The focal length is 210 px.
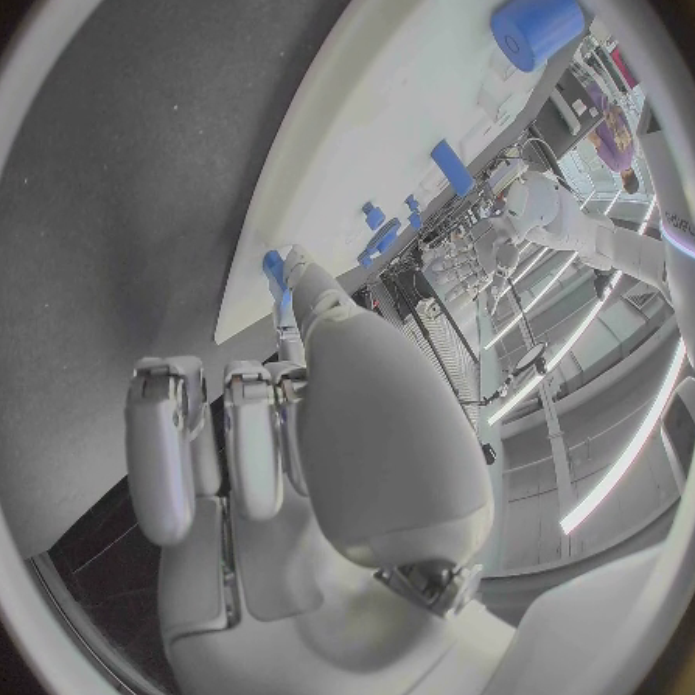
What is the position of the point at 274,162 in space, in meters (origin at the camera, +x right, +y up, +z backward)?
(-0.030, 0.062, -0.071)

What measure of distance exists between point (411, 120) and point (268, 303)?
17.0cm

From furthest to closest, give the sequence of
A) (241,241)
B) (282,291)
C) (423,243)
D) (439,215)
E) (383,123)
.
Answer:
(423,243), (439,215), (282,291), (241,241), (383,123)

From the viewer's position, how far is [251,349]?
295 mm

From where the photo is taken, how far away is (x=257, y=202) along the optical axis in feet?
0.27

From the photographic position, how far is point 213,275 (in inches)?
4.17

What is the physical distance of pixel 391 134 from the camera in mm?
81

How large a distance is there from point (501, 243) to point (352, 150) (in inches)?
13.76

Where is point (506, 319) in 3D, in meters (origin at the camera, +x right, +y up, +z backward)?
(3.590, 0.476, -3.949)

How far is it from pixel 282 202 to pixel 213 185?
0.03 meters

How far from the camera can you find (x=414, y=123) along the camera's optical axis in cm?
8.3

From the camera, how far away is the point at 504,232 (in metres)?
0.28

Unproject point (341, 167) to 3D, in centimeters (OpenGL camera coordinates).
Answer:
(-0.2, 6.5, -8.1)

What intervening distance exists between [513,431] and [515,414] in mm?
271

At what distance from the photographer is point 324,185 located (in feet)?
0.28

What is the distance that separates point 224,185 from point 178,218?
0.02 metres

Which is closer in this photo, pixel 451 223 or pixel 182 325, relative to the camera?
pixel 182 325

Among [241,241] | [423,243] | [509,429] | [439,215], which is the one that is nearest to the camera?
[241,241]

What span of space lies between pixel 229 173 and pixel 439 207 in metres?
0.66

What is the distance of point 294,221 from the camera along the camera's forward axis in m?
0.09

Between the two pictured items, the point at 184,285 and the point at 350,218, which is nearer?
the point at 184,285

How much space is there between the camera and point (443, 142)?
4.74 inches

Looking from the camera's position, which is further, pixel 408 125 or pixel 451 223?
pixel 451 223
